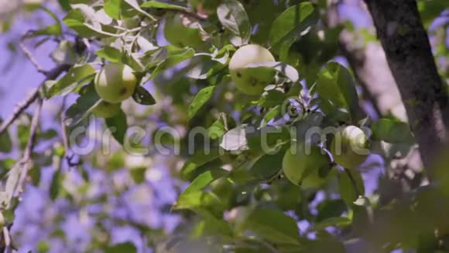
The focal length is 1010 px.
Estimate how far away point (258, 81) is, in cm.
121.2
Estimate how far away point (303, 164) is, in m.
1.15
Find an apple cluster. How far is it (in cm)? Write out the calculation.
Pixel: (113, 88)
Endpoints: (101, 117), (123, 64)
Size in pixels = √((123 - 101)² + (117 - 64)²) = 57 px
Actual size ≈ 7.1 cm
Depth = focal length · actual size / size in pixels = 1010 · 7.1 / 57 = 125.8 cm
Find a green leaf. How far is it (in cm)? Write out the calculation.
Pixel: (272, 226)
Endpoints: (241, 217), (299, 235)
Size in pixels = √((299 - 241)² + (235 - 217)²) = 61 px
Actual size ≈ 6.1 cm
Depth = focal length · actual size / size in pixels = 1010 · 6.1 / 61 = 101.0 cm
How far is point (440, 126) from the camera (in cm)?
116.1
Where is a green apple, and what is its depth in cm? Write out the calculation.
Pixel: (251, 74)
Endpoints: (251, 44), (251, 94)
Size in pixels = 94 - 44 = 50 px
Actual size ≈ 5.9 cm
Depth = focal length · actual size / size in pixels = 1010 · 5.9 / 50 = 119.2 cm
